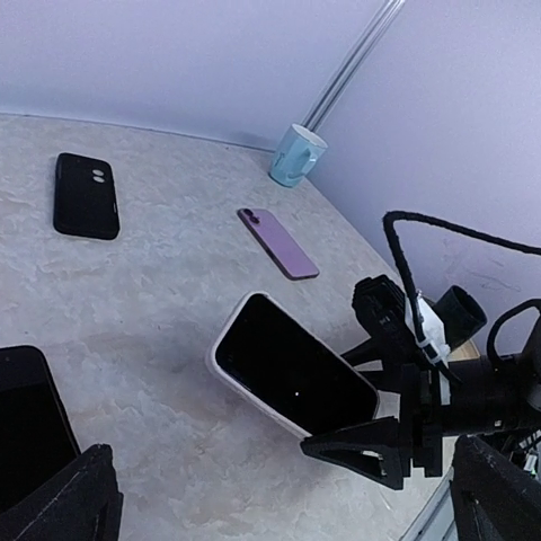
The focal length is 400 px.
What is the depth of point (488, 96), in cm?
68.6
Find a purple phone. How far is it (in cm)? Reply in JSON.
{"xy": [276, 241], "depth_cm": 59.2}
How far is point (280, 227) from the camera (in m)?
0.634
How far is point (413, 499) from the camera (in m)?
0.359
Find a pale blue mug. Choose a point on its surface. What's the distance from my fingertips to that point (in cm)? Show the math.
Where the fingertips would meet: at (284, 468), depth: about 9.4 cm
Pale blue mug: at (302, 147), depth: about 72.2 cm
Forward = object depth - fingertip depth = 72.2 - 9.4 = 62.8 cm
Right of the fingertips: about 4.2 cm
Down from the fingertips: about -28.3 cm
Total distance = sqrt(forward^2 + right^2 + down^2) = sqrt(62.8^2 + 4.2^2 + (-28.3)^2) = 69.0 cm
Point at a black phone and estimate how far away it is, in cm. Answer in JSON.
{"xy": [19, 438], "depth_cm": 20.5}
